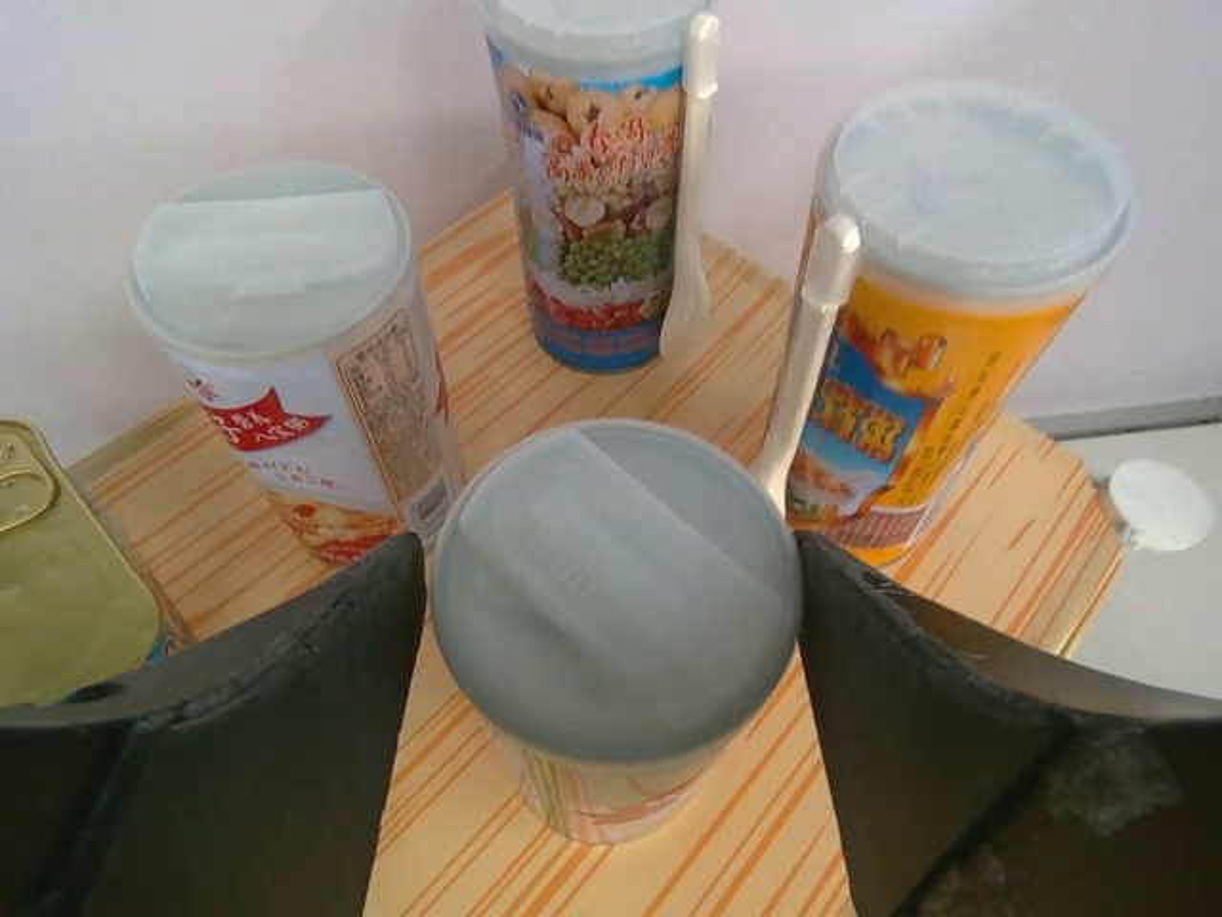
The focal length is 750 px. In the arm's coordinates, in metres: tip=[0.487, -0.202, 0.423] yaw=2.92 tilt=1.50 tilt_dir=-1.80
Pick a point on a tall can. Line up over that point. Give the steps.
Tall can: pixel (277, 287)
Where the gripper would land: (605, 552)
Offset right in the image: about -0.076 m
Offset up in the image: about 0.059 m
Image right, in the arm's axes = (cos(yaw), sin(yaw)) = (cos(2.92), sin(2.92)) = (-0.976, 0.220)
Image up, in the arm's axes = (-sin(yaw), cos(yaw)) = (-0.220, -0.976)
Move = offset right * image right + offset up * image up = -0.076 * (-0.976, 0.220) + 0.059 * (-0.220, -0.976) = (0.061, -0.074) m
Goal = tip + move = (0.487, -0.202) + (0.061, -0.074) = (0.548, -0.276) m
Distance to move = sqrt(0.061^2 + (-0.074)^2) = 0.096 m
Lined up before moving (within 0.02 m)? 0.096 >= 0.02, so no
